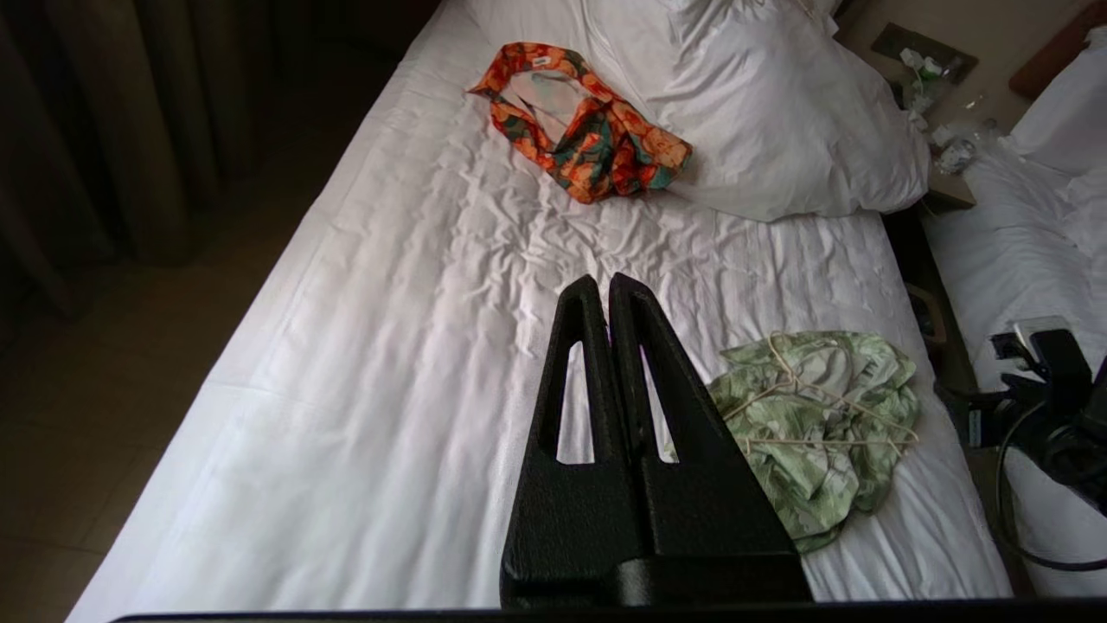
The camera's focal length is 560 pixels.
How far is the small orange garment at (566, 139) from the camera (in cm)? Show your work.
Physical span ~ 19.9 cm
Endpoints: (543, 168), (608, 87)
Span in pixels = sqrt((608 - 543)**2 + (168 - 87)**2) = 104 px
Depth = focal length * physical span / span in pixels = 560 * 19.9 / 104 = 107.2 cm
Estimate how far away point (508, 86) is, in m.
1.13
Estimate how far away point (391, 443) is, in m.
0.66
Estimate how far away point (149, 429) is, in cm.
105.5
